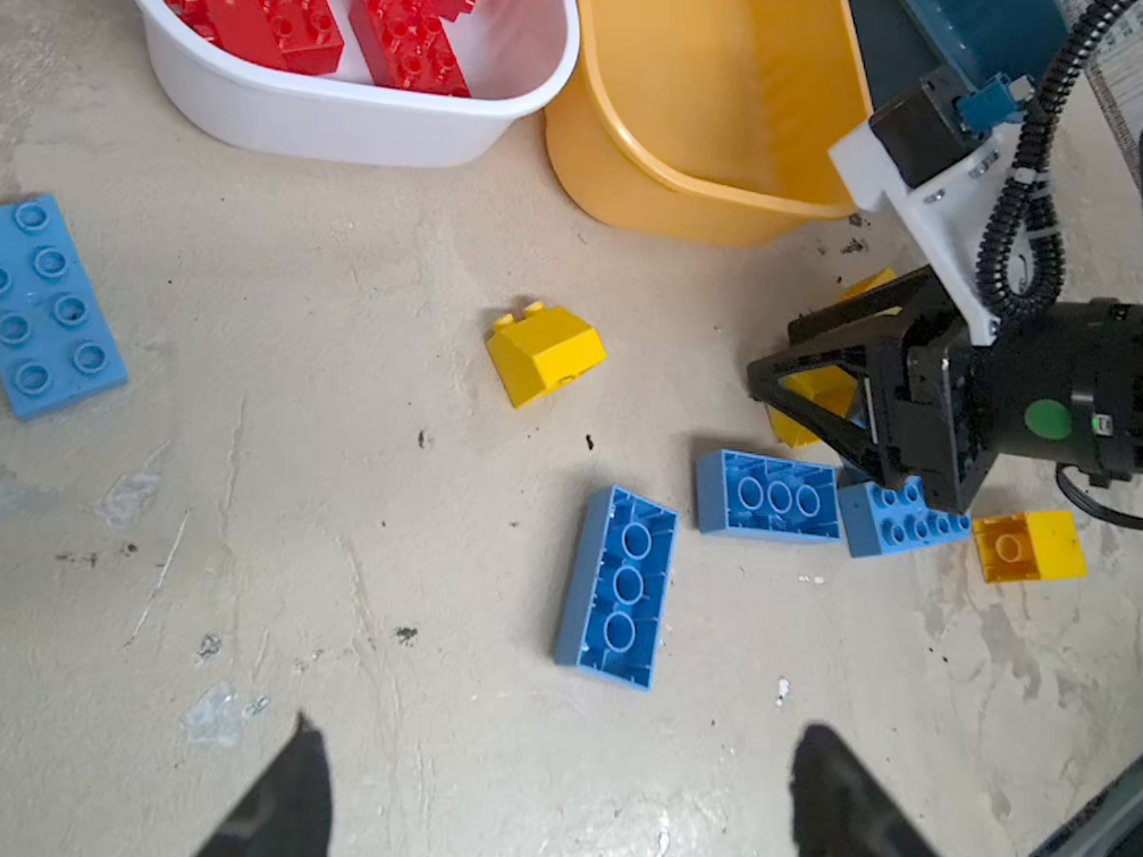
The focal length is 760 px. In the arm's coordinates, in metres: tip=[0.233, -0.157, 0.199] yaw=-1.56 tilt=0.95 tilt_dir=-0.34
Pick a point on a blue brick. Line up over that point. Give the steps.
Blue brick: pixel (766, 500)
Spot straight below the gripper: (303, 711)
Gap right in the image ≈ 0.182 m
Gap up in the image ≈ 0.073 m
Image right, in the arm's axes = (cos(yaw), sin(yaw)) = (cos(-1.56), sin(-1.56)) = (0.011, -1.000)
Image up, in the arm's axes = (-sin(yaw), cos(yaw)) = (1.000, 0.011)
Move = gap right × image right + gap up × image up = 0.182 × (0.011, -1.000) + 0.073 × (1.000, 0.011) = (0.075, -0.181) m
Target = tip + move = (0.233, -0.157) + (0.075, -0.181) = (0.308, -0.338) m
Distance to move = √(0.075² + (-0.181)²) = 0.196 m
Lined up already (within 0.02 m)? 0.196 ≥ 0.02, so no
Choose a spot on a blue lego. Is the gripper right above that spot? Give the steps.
Blue lego: pixel (55, 353)
Spot straight below the gripper: (303, 711)
Gap right in the image ≈ -0.088 m
Gap up in the image ≈ 0.097 m
Image right, in the arm's axes = (cos(yaw), sin(yaw)) = (cos(-1.56), sin(-1.56)) = (0.011, -1.000)
Image up, in the arm's axes = (-sin(yaw), cos(yaw)) = (1.000, 0.011)
Move = gap right × image right + gap up × image up = -0.088 × (0.011, -1.000) + 0.097 × (1.000, 0.011) = (0.096, 0.089) m
Target = tip + move = (0.233, -0.157) + (0.096, 0.089) = (0.329, -0.068) m
Distance to move = √(0.096² + 0.089²) = 0.131 m
Lined up (within 0.02 m)? 0.131 ≥ 0.02, so no
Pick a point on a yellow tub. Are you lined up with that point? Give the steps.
Yellow tub: pixel (706, 107)
Spot straight below the gripper: (303, 711)
Gap right in the image ≈ 0.179 m
Gap up in the image ≈ 0.275 m
Image right, in the arm's axes = (cos(yaw), sin(yaw)) = (cos(-1.56), sin(-1.56)) = (0.011, -1.000)
Image up, in the arm's axes = (-sin(yaw), cos(yaw)) = (1.000, 0.011)
Move = gap right × image right + gap up × image up = 0.179 × (0.011, -1.000) + 0.275 × (1.000, 0.011) = (0.277, -0.176) m
Target = tip + move = (0.233, -0.157) + (0.277, -0.176) = (0.510, -0.333) m
Distance to move = √(0.277² + (-0.176)²) = 0.328 m
Lined up (within 0.02 m)? 0.328 ≥ 0.02, so no
